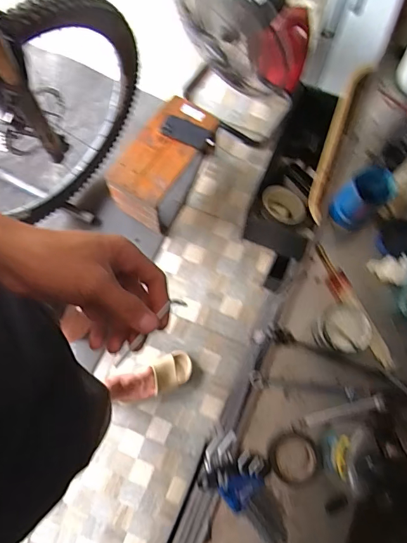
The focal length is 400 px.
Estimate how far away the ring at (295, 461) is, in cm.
45.6
